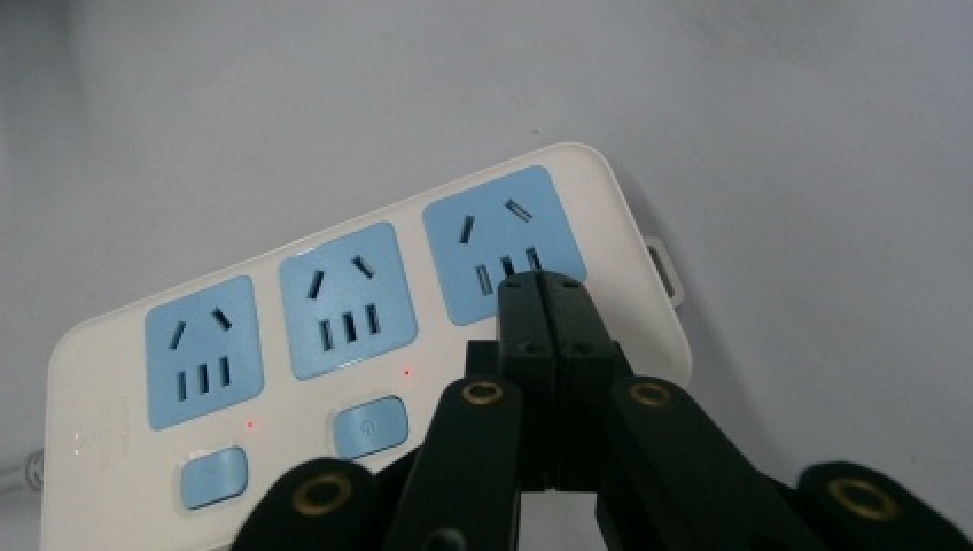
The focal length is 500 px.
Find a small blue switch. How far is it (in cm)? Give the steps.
Position in the image: (372, 423)
Endpoints: (336, 438), (406, 416)
Apparent size = √((406 - 336)² + (438 - 416)²) = 73 px
Actual size ≈ 1.8 cm
Depth = focal length × actual size / apparent size = 500 × 1.8 / 73 = 12.3 cm
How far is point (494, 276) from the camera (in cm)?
12.0
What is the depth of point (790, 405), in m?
0.123
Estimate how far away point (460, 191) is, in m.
0.130
